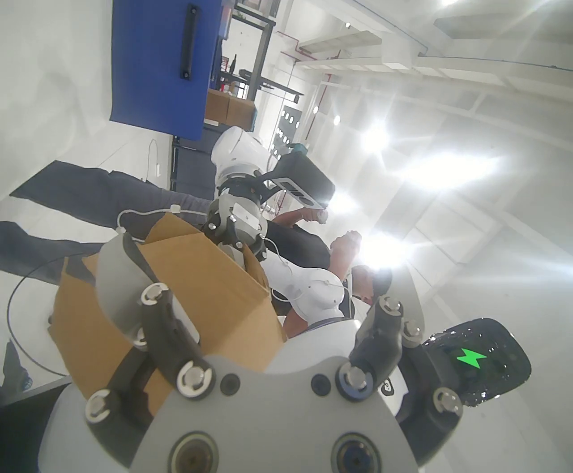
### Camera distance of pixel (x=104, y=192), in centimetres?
72.9 centimetres

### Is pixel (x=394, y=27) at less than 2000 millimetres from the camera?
No

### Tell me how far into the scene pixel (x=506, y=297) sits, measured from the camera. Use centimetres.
316.0 centimetres

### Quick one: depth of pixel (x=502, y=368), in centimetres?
38.0 centimetres

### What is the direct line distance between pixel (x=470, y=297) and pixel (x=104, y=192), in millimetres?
5104 millimetres

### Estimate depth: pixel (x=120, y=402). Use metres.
0.065 metres

